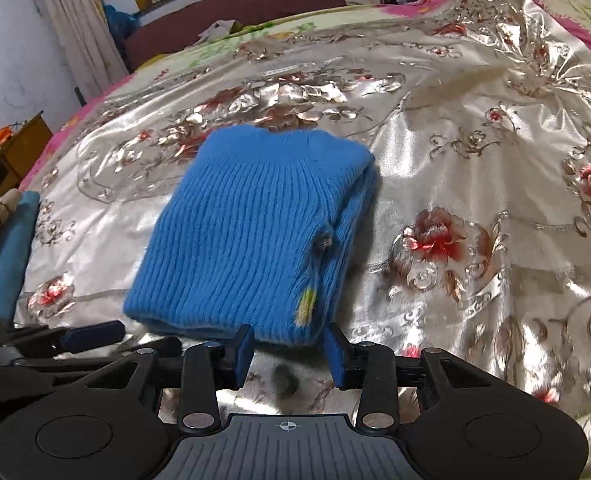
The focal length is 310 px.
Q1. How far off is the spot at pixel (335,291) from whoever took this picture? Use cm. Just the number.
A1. 18.4

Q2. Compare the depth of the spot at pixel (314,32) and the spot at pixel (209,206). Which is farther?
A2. spot at pixel (314,32)

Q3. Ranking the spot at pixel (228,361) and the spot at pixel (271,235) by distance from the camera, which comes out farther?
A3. spot at pixel (271,235)

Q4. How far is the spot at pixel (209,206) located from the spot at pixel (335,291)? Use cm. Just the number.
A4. 12.2

